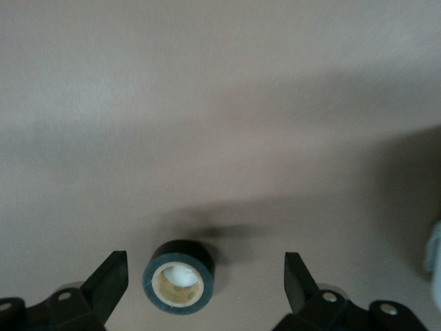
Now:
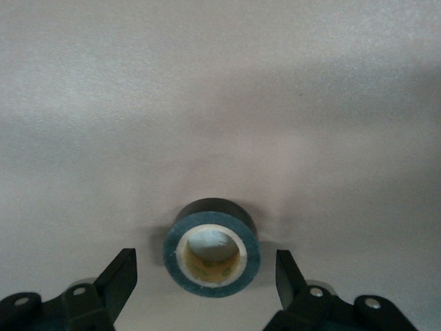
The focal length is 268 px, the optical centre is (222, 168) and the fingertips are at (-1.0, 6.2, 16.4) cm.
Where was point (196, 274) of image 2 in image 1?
[168, 296]
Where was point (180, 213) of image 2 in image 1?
[156, 251]
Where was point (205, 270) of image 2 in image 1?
[175, 293]
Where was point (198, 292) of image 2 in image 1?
[168, 311]
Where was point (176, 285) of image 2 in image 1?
[154, 304]
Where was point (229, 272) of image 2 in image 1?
[192, 295]
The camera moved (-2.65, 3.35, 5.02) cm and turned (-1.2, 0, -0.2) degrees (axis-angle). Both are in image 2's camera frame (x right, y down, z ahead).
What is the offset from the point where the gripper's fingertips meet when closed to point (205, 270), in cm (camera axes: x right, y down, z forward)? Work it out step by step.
Same point in image 1: (175, 293)
Lens distortion: small
Without the rotation = (175, 293) rotated by (1.2, 0, 0.2) degrees = (175, 286)
Disparity in x = 175 - 205 = -30 px
Pixels from centre = 175 - 222 = -47 px
Depth = (focal length * move right - pixels from centre * move ahead) / disparity = (268 * (-2.65) - (-47) * 5.02) / (-30) = (-710.2 - (-235.94)) / (-30) = -474.26 / (-30) = 15.8 cm
Right of the camera = (x - centre x) * depth / focal length = (205 - 222) * 15.8 / 268 = -1.0 cm
Down from the camera = (y - centre y) * depth / focal length = (270 - 168) * 15.8 / 268 = 6.0 cm
Offset = (right, down, depth) - fingertips = (-1.0, 6.0, 15.8) - (-1.0, 6.2, 16.4) = (0.0, -0.2, -0.6) cm
Would the fingertips close on that exact spot? yes
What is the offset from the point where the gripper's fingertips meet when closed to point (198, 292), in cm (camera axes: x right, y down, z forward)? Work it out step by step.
Same point in image 1: (168, 311)
Lens distortion: small
Without the rotation = (168, 311) rotated by (1.2, 0, 0.2) degrees = (168, 304)
Disparity in x = 168 - 198 = -30 px
Pixels from centre = 168 - 222 = -54 px
Depth = (focal length * move right - pixels from centre * move ahead) / disparity = (268 * (-2.65) - (-54) * 5.02) / (-30) = (-710.2 - (-271.08)) / (-30) = -439.12 / (-30) = 14.6 cm
Right of the camera = (x - centre x) * depth / focal length = (198 - 222) * 14.6 / 268 = -1.3 cm
Down from the camera = (y - centre y) * depth / focal length = (292 - 168) * 14.6 / 268 = 6.8 cm
Offset = (right, down, depth) - fingertips = (-1.3, 6.8, 14.6) - (-1.0, 6.2, 16.4) = (-0.3, 0.6, -1.8) cm
Would the fingertips close on that exact spot? yes
